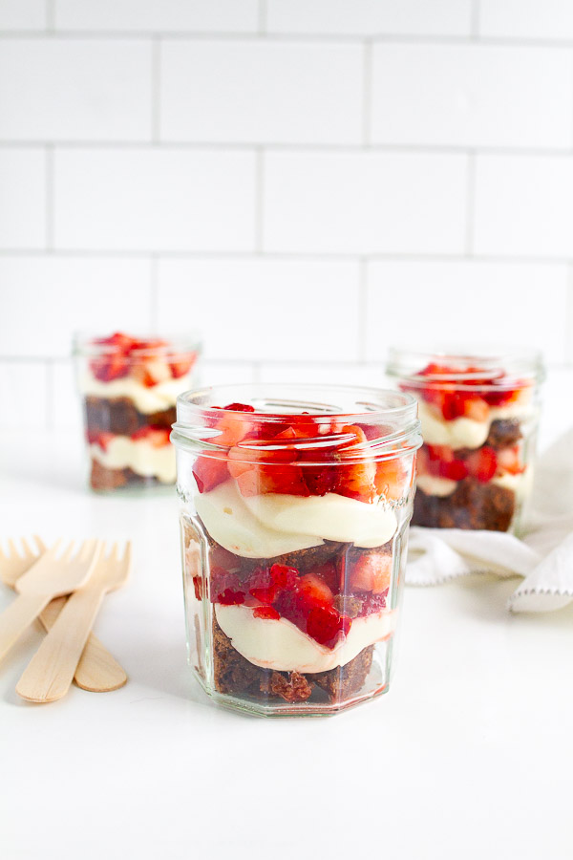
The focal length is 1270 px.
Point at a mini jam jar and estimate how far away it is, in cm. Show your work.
Pixel: (294, 540)
Edge pixels: (288, 712), (297, 388)
Size in the image = sqrt((297 - 288)**2 + (712 - 388)**2) = 324 px
True size ~ 10.3 cm
Distance = focal length * true size / size in the image = 1270 * 10.3 / 324 = 40.4 cm
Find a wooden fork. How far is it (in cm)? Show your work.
Pixel: (72, 632)
Edge pixels: (30, 700), (127, 544)
Size in the image = sqrt((127 - 30)**2 + (700 - 544)**2) = 184 px
True size ~ 6.4 cm
Distance = focal length * true size / size in the image = 1270 * 6.4 / 184 = 44.2 cm
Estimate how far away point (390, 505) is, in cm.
41.3
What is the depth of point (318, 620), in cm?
39.7
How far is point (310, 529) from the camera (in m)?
0.39
